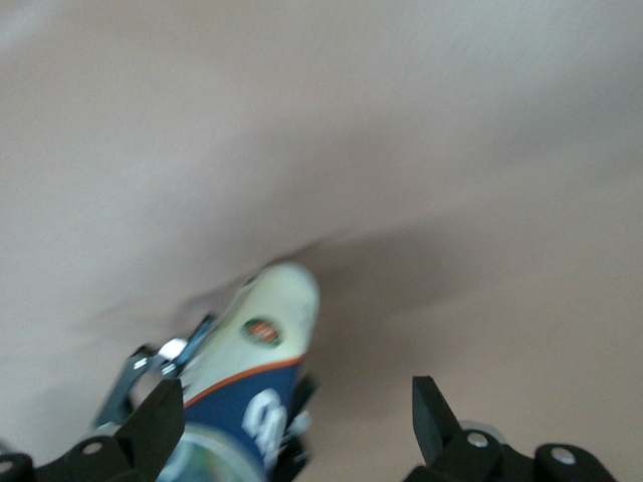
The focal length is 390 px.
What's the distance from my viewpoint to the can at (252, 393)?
21.5 centimeters
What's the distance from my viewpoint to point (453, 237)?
34.1 centimeters
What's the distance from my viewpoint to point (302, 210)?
35.4 centimeters
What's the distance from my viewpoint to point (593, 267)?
33.1 centimeters
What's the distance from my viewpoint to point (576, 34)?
27.2 centimeters
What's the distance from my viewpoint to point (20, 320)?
43.0 centimeters
